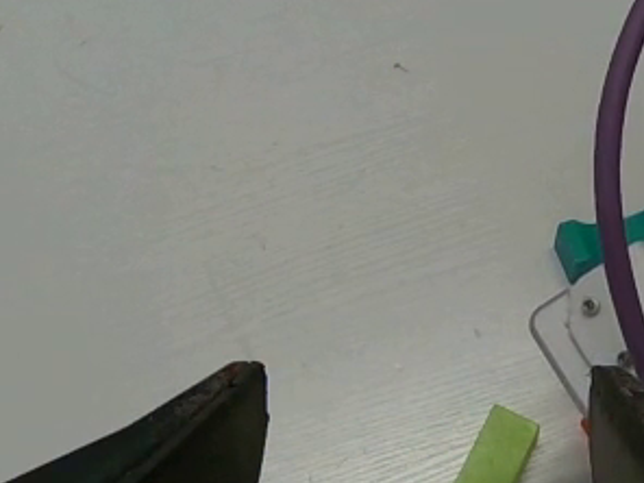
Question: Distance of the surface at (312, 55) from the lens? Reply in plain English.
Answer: 53.5cm from the camera.

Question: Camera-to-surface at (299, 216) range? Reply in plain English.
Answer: It's about 48.2cm away.

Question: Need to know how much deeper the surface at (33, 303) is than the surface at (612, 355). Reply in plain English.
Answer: Around 23.2cm, I think.

